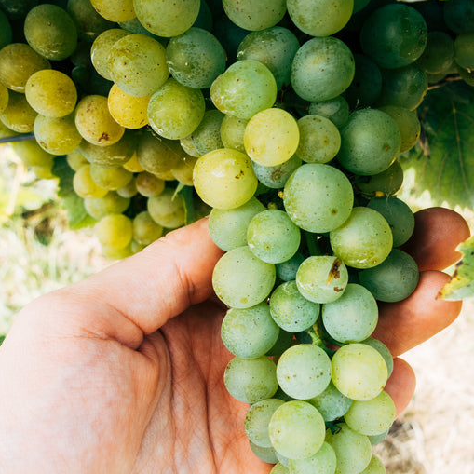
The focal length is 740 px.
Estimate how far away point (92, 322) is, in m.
0.237
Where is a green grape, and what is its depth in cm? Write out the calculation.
Position in the image: (318, 197)
Opposite edges: (285, 186), (352, 209)
Span in the image = √((352 − 285)² + (209 − 186)²) = 71 px
Actual span ≈ 1.7 cm
Distance from the camera = focal length × actual span / span in the image = 740 × 1.7 / 71 = 17.7 cm
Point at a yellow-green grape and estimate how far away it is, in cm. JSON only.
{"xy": [166, 1], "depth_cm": 17.2}
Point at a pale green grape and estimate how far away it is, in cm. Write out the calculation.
Position in the image: (242, 278)
Opposite edges: (212, 275), (274, 282)
Span in the image = √((274 − 212)² + (282 − 275)²) = 62 px
Actual span ≈ 1.6 cm
Distance from the camera = focal length × actual span / span in the image = 740 × 1.6 / 62 = 19.1 cm
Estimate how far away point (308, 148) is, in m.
0.178
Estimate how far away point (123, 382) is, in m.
0.242
